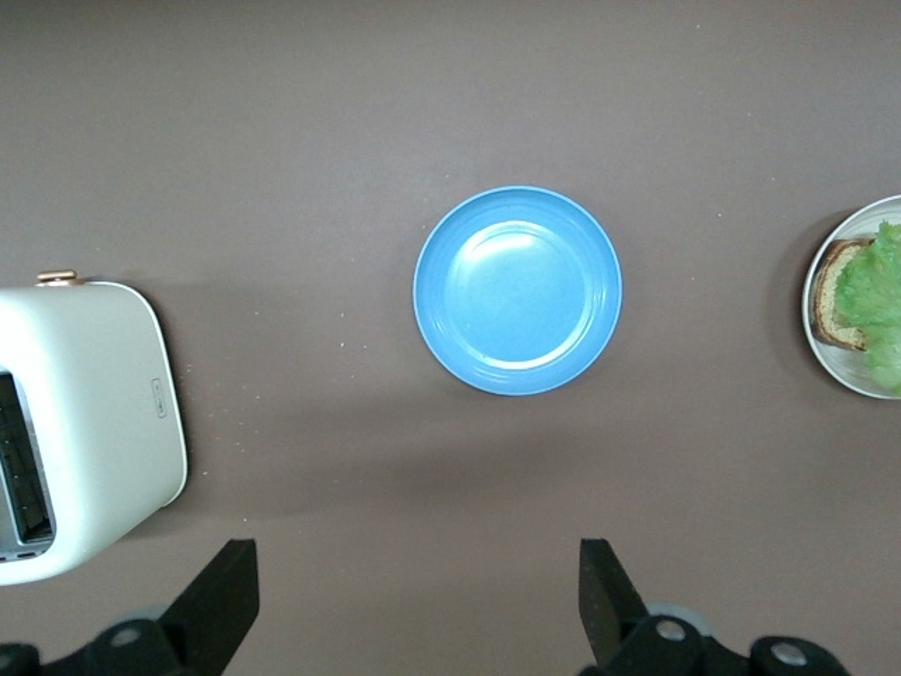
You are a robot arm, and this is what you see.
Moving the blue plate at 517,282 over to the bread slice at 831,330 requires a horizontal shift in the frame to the right.
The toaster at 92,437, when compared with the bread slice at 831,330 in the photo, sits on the left.
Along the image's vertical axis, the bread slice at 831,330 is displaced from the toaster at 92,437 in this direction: up.
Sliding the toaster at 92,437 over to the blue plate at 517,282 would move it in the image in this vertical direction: up.
